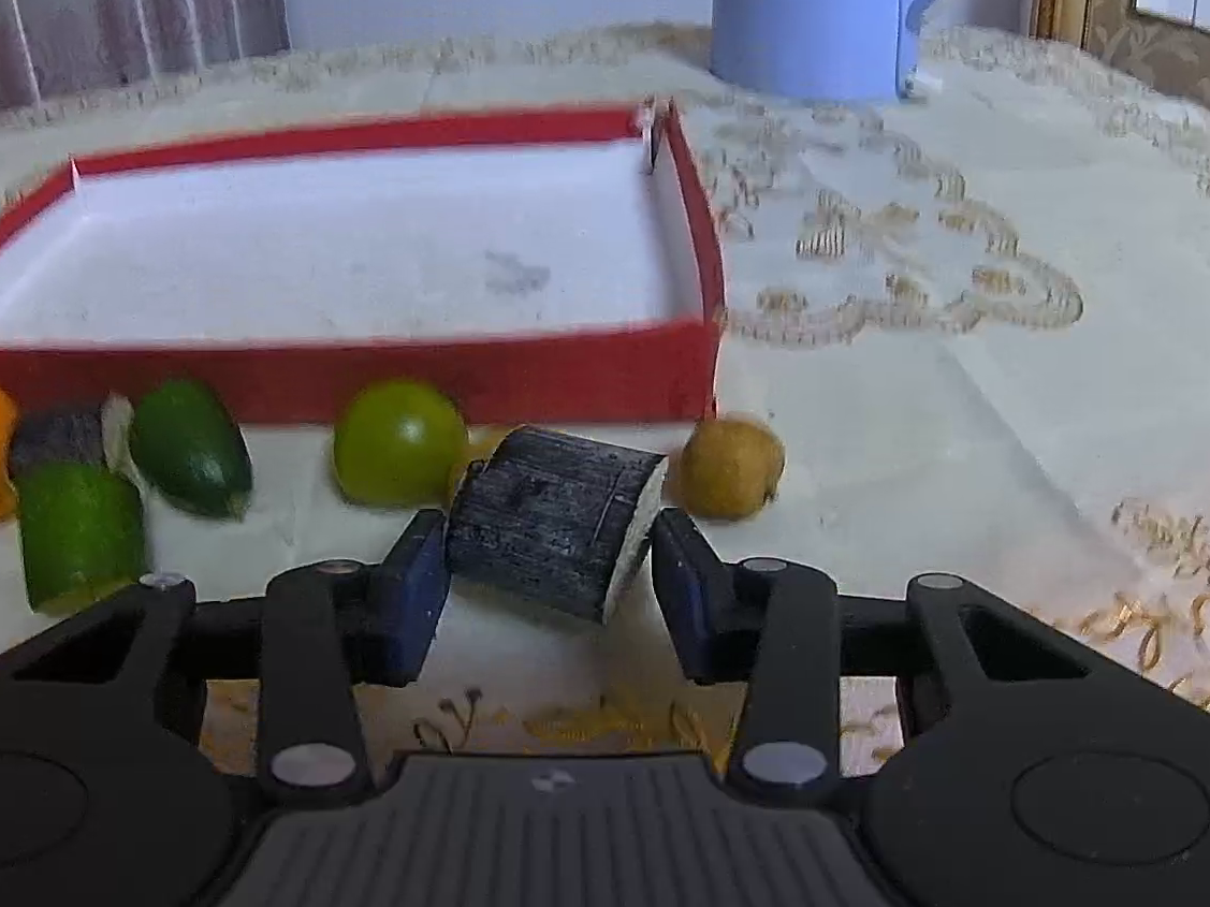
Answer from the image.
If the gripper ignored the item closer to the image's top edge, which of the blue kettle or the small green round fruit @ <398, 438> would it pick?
The small green round fruit
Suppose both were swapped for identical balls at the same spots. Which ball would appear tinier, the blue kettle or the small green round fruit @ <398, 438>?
The blue kettle
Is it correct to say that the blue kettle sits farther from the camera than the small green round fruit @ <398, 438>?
Yes
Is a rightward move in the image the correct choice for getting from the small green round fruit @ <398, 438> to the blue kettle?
Yes
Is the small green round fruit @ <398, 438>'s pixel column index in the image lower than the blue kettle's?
Yes
